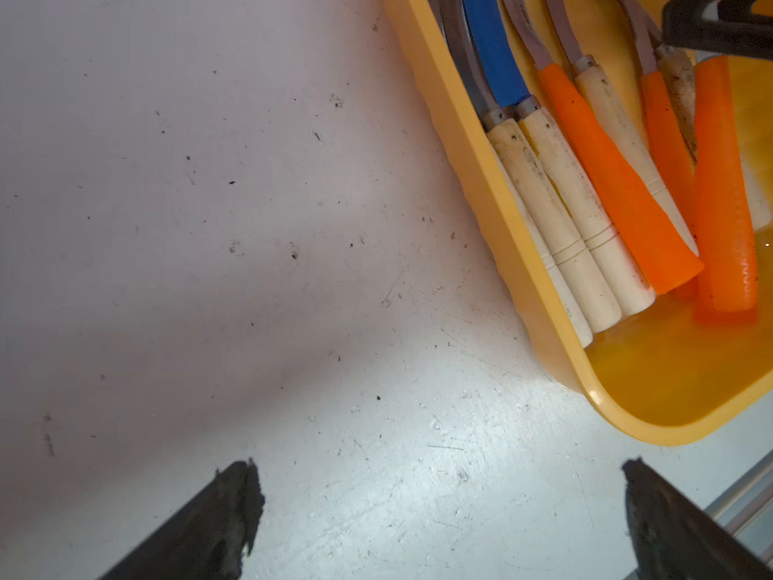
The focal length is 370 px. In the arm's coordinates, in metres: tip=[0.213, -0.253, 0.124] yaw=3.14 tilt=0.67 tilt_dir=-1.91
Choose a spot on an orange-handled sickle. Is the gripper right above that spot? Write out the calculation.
Orange-handled sickle: at (666, 261)
Going straight down, the gripper lands at: (381, 407)
Error right in the picture ≈ 0.153 m
Error up in the picture ≈ 0.073 m
Picture right, in the arm's axes = (cos(yaw), sin(yaw)) = (cos(3.14), sin(3.14)) = (-1.000, 0.002)
Picture up, in the arm's axes = (-sin(yaw), cos(yaw)) = (-0.002, -1.000)
Move = error right * picture right + error up * picture up = 0.153 * (-1.000, 0.002) + 0.073 * (-0.002, -1.000) = (-0.153, -0.073) m
Goal = tip + move = (0.213, -0.253) + (-0.153, -0.073) = (0.060, -0.326) m
Length of the move = sqrt((-0.153)^2 + (-0.073)^2) = 0.170 m
Lined up (within 0.02 m)? 0.170 >= 0.02, so no
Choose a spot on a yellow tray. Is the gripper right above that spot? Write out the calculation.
Yellow tray: at (670, 377)
Going straight down, the gripper lands at: (381, 407)
Error right in the picture ≈ 0.147 m
Error up in the picture ≈ 0.014 m
Picture right, in the arm's axes = (cos(yaw), sin(yaw)) = (cos(3.14), sin(3.14)) = (-1.000, 0.002)
Picture up, in the arm's axes = (-sin(yaw), cos(yaw)) = (-0.002, -1.000)
Move = error right * picture right + error up * picture up = 0.147 * (-1.000, 0.002) + 0.014 * (-0.002, -1.000) = (-0.147, -0.014) m
Goal = tip + move = (0.213, -0.253) + (-0.147, -0.014) = (0.066, -0.267) m
Length of the move = sqrt((-0.147)^2 + (-0.014)^2) = 0.148 m
Lined up (within 0.02 m)? 0.148 >= 0.02, so no
